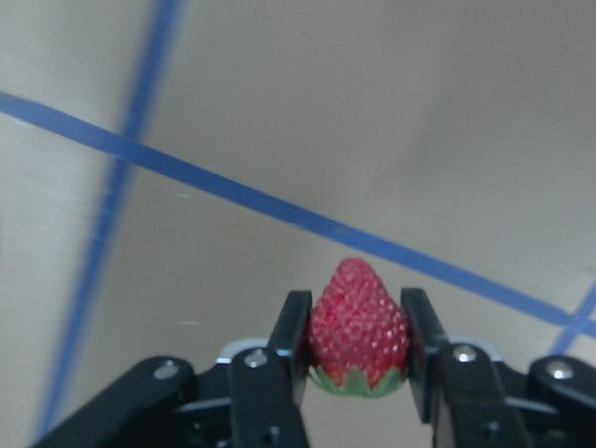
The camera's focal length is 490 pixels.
Need to know how long the small red strawberry is before moving on. ~1.5 inches
How wide does the hand have to open to take the small red strawberry? ~1.1 inches
I want to know how far the small red strawberry is from the camera. ~5.3 inches
